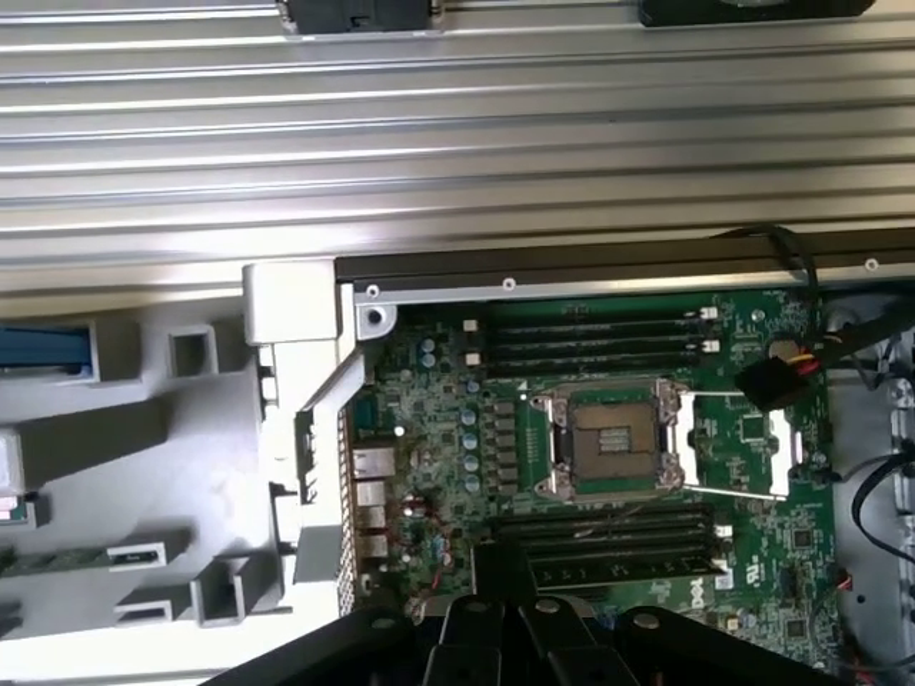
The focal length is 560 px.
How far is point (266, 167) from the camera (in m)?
0.373
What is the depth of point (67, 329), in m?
0.319
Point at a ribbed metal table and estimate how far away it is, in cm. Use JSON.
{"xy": [428, 127], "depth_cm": 37.8}
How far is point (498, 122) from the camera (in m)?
0.380
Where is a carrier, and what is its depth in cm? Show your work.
Location: (45, 350)
Edge pixels: (47, 371), (48, 325)
Span in the image = √((48 - 47)² + (371 - 325)²) = 46 px
Physical span ≈ 2.5 cm
Depth = focal length · physical span / span in the image = 560 · 2.5 / 46 = 30.4 cm
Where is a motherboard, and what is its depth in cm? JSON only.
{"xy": [601, 428], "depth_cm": 36.0}
